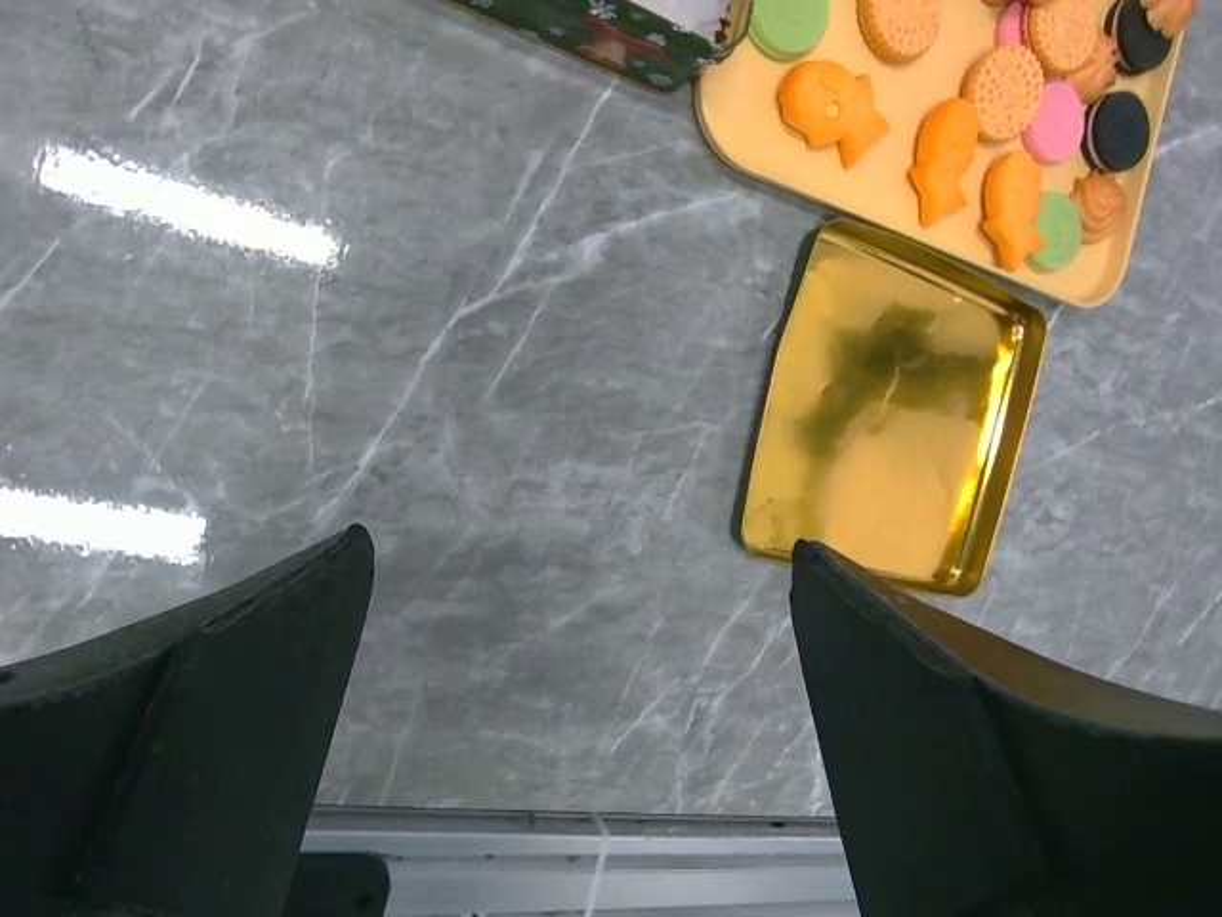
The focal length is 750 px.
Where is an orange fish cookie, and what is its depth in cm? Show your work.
Pixel: (825, 100)
Opposite edges: (805, 135), (865, 74)
Apparent span = √((865 − 805)² + (135 − 74)²) = 86 px
Real span ≈ 4.3 cm
Depth = focal length × real span ÷ apparent span = 750 × 4.3 ÷ 86 = 37.5 cm
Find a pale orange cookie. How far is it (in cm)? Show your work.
Pixel: (1003, 85)
Opposite edges: (988, 51), (1023, 128)
Apparent span = √((1023 − 988)² + (128 − 51)²) = 85 px
Real span ≈ 4.5 cm
Depth = focal length × real span ÷ apparent span = 750 × 4.5 ÷ 85 = 39.7 cm
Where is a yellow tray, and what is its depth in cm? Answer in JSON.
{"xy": [905, 367], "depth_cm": 41.0}
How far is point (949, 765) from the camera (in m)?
0.080
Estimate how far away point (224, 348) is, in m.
0.281
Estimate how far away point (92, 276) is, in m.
0.262
